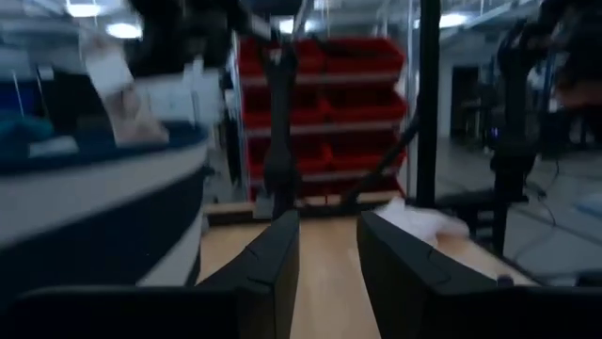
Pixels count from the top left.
- Please tell me the depth of the spot at x=334, y=208 as seen from the camera. (Unit: meters) Tell me briefly.
- Maybe 0.762 metres.
- Out of the spot at x=286, y=166 and the spot at x=375, y=240, which is closer in? Answer in a sentence.
- I'd say the spot at x=375, y=240.
- Estimate depth: the spot at x=403, y=165. (Unit: meters) Answer in a sentence.
- The depth is 2.226 metres.
- Need depth of the spot at x=337, y=131 from the camera. (Unit: meters) Tell me briefly.
- Roughly 2.287 metres from the viewpoint.
- What's the 3D distance the spot at x=459, y=294 to the spot at x=403, y=165, in meters? Answer in a sentence.
- I'd say 2.287 metres.
- Find the distance between the spot at x=50, y=45 and the camera. (Unit: meters) Tell me briefly.
- About 2.880 metres from the camera.
